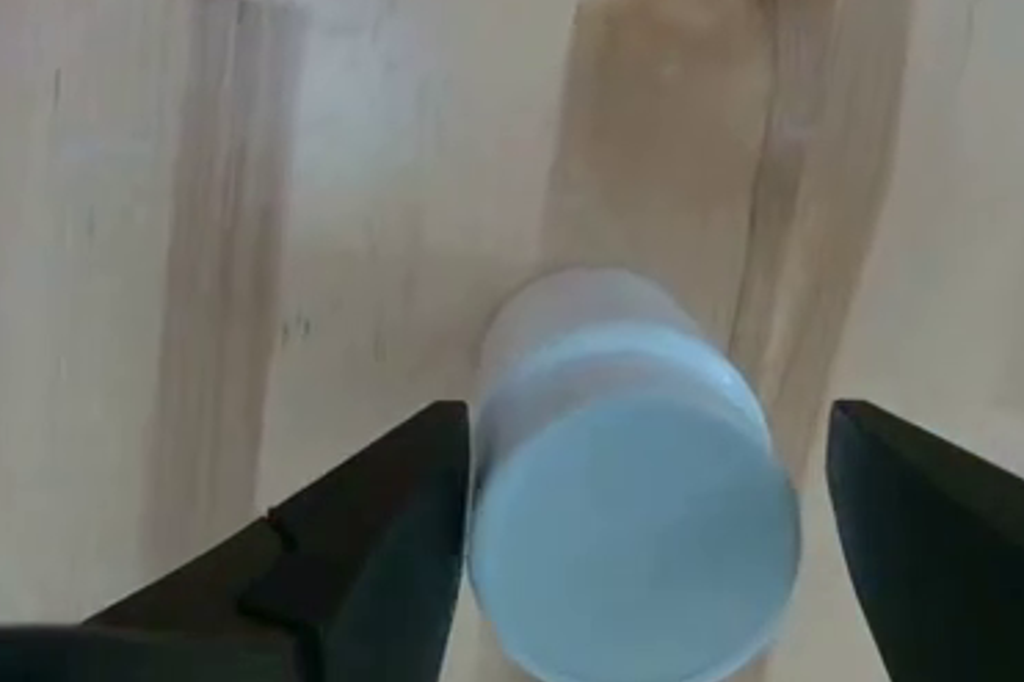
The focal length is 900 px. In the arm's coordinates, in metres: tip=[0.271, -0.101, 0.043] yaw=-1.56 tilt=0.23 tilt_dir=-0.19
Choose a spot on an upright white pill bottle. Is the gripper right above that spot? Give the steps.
Upright white pill bottle: at (633, 506)
Spot straight below the gripper: (670, 451)
Error right in the picture ≈ -0.006 m
Error up in the picture ≈ -0.001 m
Picture right, in the arm's axes = (cos(yaw), sin(yaw)) = (cos(-1.56), sin(-1.56)) = (0.011, -1.000)
Picture up, in the arm's axes = (-sin(yaw), cos(yaw)) = (1.000, 0.011)
Move = error right · picture right + error up · picture up = -0.006 · (0.011, -1.000) + (-0.001) · (1.000, 0.011) = (-0.001, 0.006) m
New position = tip + move = (0.271, -0.101) + (-0.001, 0.006) = (0.270, -0.095) m
Length of the move = √((-0.001)² + 0.006²) = 0.006 m
Lined up (within 0.02 m)? 0.006 < 0.02, so yes
